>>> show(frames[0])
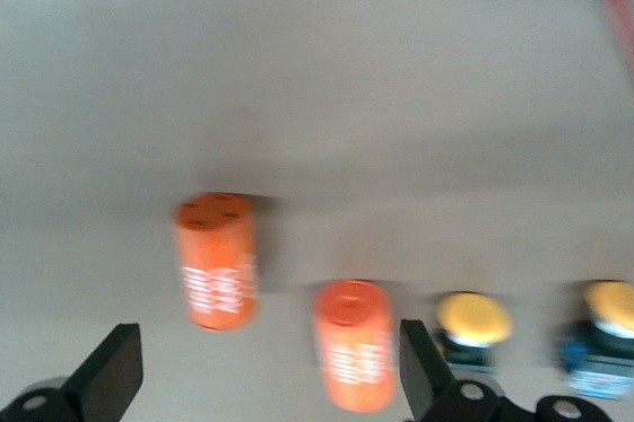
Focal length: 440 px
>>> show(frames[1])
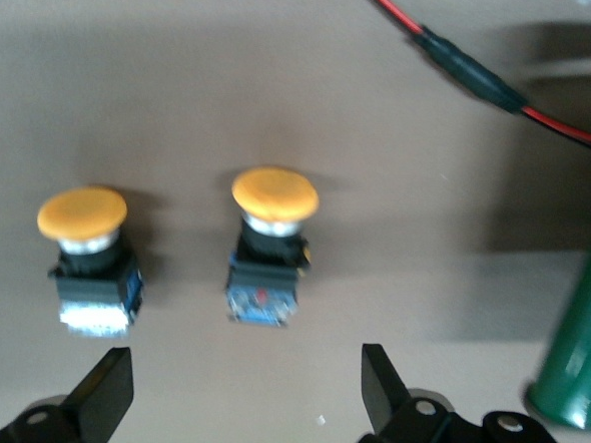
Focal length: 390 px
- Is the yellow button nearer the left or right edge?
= left
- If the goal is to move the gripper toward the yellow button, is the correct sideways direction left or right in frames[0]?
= right
